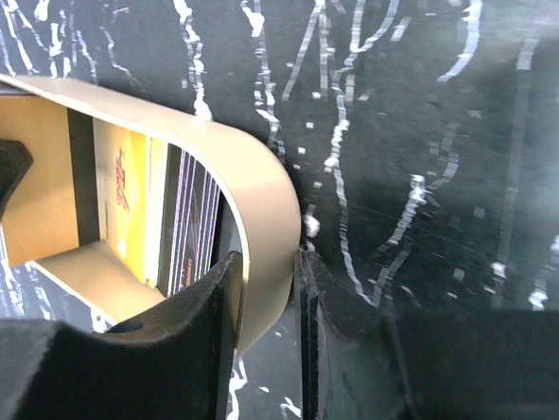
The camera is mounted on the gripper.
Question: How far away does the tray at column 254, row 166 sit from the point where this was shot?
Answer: The tray at column 254, row 166 sits about 13.6 cm away.

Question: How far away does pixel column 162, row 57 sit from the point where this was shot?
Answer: Pixel column 162, row 57 sits about 17.6 cm away.

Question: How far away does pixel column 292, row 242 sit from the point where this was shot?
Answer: Pixel column 292, row 242 sits about 14.5 cm away.

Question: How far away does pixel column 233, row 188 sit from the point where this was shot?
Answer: Pixel column 233, row 188 sits about 12.4 cm away.

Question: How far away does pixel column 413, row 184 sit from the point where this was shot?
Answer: Pixel column 413, row 184 sits about 12.6 cm away.

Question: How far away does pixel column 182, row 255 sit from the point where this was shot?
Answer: Pixel column 182, row 255 sits about 18.3 cm away.

